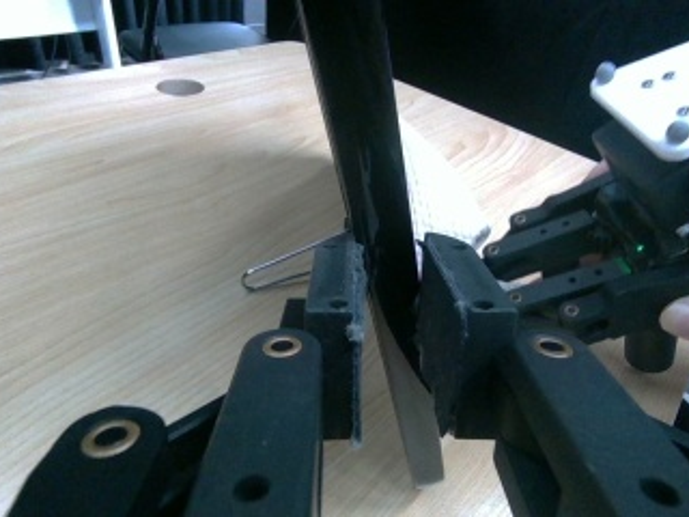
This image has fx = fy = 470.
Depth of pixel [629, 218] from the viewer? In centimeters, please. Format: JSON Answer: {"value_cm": 18.8}
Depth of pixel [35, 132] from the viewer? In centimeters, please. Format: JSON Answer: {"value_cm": 39.3}
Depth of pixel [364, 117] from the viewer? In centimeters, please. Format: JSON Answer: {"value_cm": 8.7}
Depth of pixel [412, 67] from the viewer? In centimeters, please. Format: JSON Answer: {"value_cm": 148.2}
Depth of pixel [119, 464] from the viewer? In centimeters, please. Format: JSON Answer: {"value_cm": 5.3}
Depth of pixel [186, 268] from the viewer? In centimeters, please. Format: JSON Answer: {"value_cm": 28.6}
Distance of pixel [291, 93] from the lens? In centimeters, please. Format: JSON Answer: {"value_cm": 53.1}
